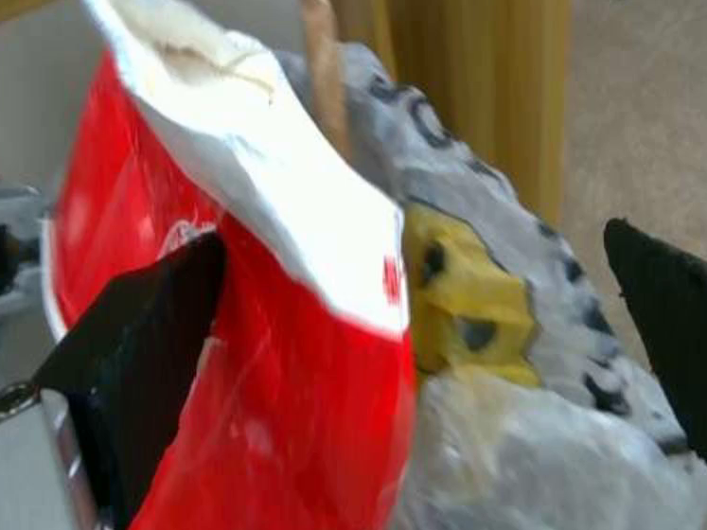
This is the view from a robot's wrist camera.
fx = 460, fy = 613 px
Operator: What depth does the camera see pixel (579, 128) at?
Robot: 79.2 cm
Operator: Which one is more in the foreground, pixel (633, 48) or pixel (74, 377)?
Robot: pixel (74, 377)
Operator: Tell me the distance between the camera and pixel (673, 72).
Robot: 81.6 cm
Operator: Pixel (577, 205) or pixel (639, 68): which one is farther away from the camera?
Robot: pixel (639, 68)
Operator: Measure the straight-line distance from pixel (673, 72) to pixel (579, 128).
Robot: 21.9 cm
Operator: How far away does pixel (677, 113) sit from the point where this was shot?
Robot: 75.6 cm
